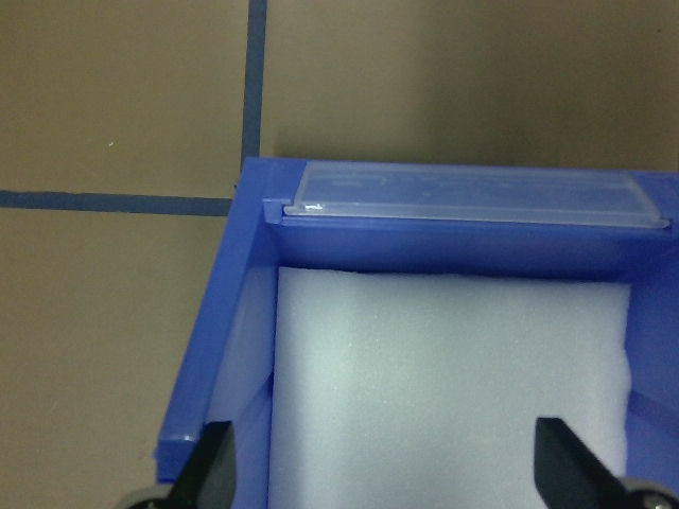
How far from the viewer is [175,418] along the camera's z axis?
5.70 inches

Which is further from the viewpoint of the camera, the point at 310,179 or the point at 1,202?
the point at 1,202

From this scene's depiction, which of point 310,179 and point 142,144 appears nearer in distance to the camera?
point 310,179

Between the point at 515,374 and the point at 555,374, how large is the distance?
0.02m

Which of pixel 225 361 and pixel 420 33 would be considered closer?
pixel 225 361

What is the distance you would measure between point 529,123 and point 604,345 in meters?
0.12

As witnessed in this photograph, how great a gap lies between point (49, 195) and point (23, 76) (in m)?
0.07

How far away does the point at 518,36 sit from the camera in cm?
26.8

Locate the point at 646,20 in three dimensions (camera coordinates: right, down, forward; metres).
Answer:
(0.164, -0.127, 0.265)

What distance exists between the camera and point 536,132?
0.27 m

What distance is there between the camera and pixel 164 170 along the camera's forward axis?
0.27 metres

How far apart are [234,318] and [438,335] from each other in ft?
0.35

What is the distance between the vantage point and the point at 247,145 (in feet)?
0.89

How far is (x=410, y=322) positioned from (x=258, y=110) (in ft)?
0.47

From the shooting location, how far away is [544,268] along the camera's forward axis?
0.750 feet

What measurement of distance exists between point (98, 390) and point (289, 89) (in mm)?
199

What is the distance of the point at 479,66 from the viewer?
0.27 m

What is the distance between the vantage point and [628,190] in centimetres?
21.2

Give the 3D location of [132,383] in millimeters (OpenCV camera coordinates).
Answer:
(-119, 72, 275)

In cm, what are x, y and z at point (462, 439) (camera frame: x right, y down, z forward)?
(5.6, 8.8, 23.3)

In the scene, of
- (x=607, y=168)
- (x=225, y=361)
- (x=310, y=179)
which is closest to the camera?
(x=225, y=361)

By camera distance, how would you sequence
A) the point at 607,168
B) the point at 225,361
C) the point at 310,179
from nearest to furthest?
the point at 225,361
the point at 310,179
the point at 607,168

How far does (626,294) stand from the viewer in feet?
0.76
